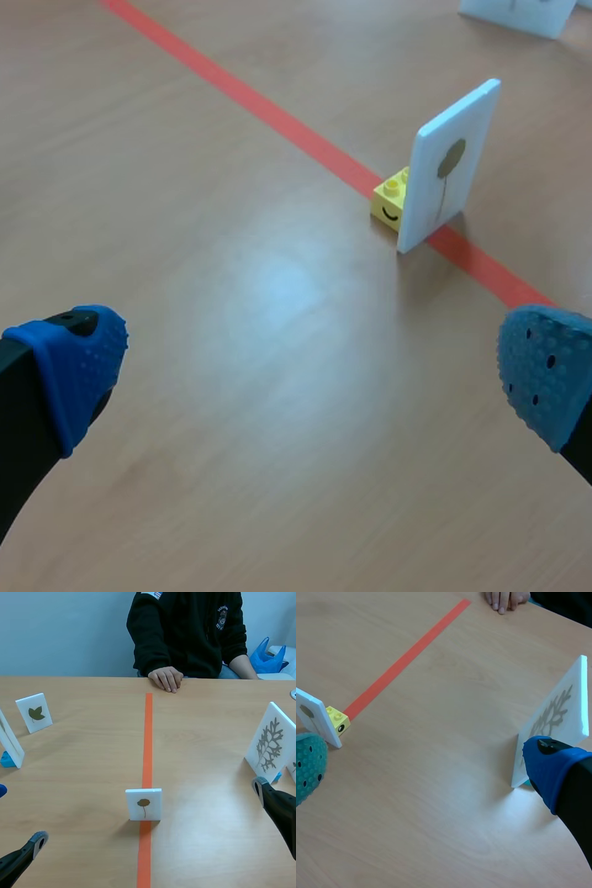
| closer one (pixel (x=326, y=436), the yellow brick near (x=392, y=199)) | pixel (x=326, y=436) |
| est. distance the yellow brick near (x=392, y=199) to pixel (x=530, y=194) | 3.8 in |
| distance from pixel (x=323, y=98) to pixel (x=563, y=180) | 6.9 in |
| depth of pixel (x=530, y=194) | 12.4 in |
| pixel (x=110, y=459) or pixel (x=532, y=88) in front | pixel (x=110, y=459) |
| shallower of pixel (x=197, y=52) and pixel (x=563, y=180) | pixel (x=563, y=180) |
